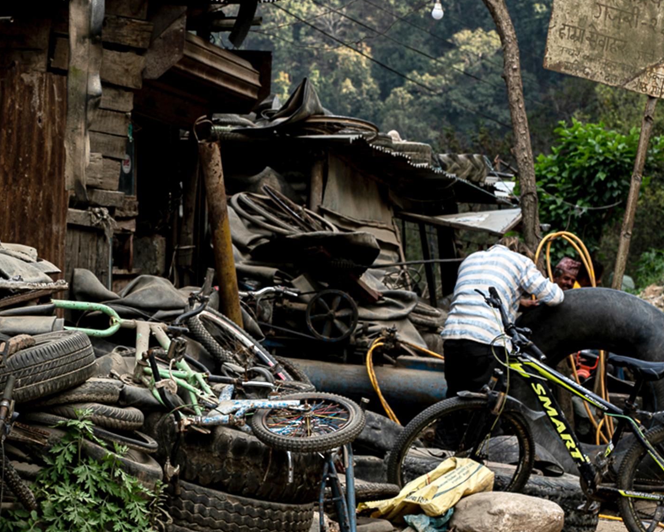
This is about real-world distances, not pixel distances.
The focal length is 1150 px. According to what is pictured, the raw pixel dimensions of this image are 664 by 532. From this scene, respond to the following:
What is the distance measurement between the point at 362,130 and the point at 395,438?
6.66m

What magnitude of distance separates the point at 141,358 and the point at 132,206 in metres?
3.80

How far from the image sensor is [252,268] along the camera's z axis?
1136 cm

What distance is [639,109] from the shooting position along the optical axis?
122 ft

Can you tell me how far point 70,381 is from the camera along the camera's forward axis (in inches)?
214

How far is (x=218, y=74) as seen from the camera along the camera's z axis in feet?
36.9

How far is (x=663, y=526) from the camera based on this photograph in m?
7.17

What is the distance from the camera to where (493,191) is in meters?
21.9

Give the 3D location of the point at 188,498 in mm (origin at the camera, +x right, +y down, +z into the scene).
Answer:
(-716, 1159, 5709)

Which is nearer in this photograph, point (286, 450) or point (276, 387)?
point (286, 450)

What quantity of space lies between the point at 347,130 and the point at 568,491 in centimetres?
764

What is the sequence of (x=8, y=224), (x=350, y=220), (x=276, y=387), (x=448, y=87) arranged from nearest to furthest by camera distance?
1. (x=276, y=387)
2. (x=8, y=224)
3. (x=350, y=220)
4. (x=448, y=87)

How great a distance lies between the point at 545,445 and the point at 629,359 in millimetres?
1494

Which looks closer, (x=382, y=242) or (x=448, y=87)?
(x=382, y=242)

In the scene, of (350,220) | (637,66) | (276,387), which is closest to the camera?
(276,387)

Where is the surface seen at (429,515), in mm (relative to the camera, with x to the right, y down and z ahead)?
(617, 1576, 7255)

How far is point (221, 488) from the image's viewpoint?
5790 mm

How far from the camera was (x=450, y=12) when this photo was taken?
2469 inches

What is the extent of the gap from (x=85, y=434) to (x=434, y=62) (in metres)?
55.8

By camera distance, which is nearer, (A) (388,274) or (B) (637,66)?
(B) (637,66)

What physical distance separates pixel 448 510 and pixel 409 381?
3.46 meters

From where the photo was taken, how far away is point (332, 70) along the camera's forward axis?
6279cm

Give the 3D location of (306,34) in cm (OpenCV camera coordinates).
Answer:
(-142, -1288, 6371)
